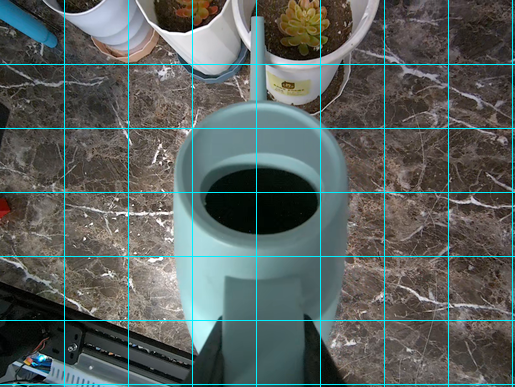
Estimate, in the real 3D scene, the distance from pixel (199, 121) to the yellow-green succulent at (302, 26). The distance is about 22.3 cm.
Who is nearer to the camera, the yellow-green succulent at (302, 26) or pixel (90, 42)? The yellow-green succulent at (302, 26) is closer to the camera.
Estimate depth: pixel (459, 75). Pixel (459, 75) sits about 36.2 cm away.
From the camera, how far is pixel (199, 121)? It's roughly 40.9 cm from the lens.
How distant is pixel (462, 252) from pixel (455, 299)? Around 7.4 cm, point to point.
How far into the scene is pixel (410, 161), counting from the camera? Close to 36.6 cm.
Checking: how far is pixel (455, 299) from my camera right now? The camera is 35.2 cm from pixel (455, 299).
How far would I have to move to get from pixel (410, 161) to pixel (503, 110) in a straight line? I get 16.5 cm.
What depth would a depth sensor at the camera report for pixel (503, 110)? Approximately 35.2 cm.
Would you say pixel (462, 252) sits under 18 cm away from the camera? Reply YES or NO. NO
